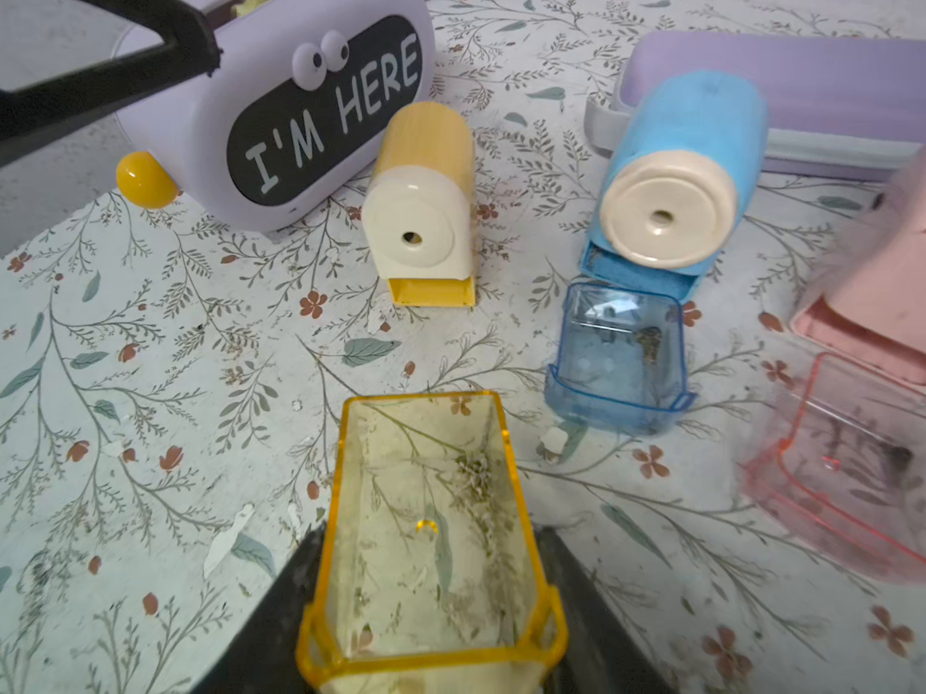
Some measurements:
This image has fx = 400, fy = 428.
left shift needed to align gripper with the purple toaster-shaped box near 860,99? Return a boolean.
false
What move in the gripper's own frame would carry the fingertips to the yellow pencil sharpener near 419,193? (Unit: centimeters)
It's 0.6 centimeters left, 6.4 centimeters up and 10.0 centimeters forward in the gripper's frame.
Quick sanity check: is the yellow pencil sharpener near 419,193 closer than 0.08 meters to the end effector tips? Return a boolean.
false
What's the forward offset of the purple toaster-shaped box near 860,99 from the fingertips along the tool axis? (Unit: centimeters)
Estimated 18.3 centimeters.
